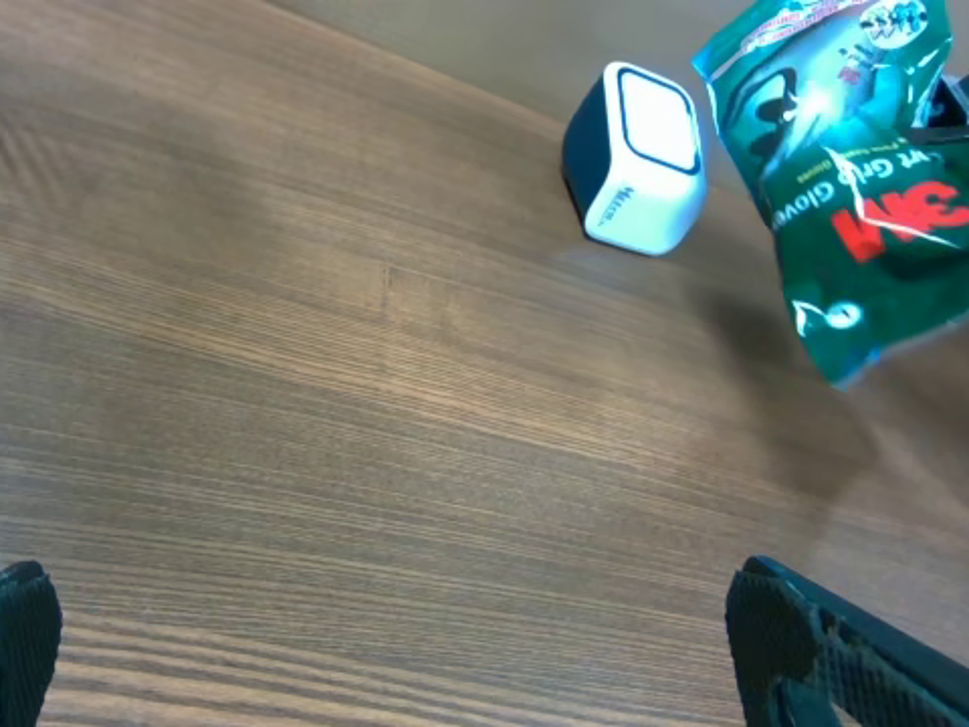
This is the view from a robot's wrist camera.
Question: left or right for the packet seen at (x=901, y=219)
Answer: Going by the photo, right.

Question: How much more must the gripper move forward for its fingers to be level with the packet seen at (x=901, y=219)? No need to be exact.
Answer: Close to 26 centimetres.

